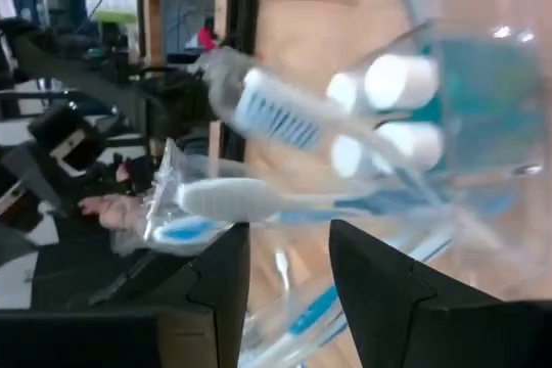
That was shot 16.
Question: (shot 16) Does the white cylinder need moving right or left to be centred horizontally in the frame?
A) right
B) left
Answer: B

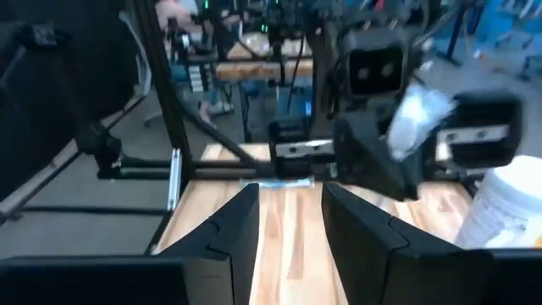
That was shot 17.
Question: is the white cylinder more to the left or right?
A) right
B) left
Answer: A

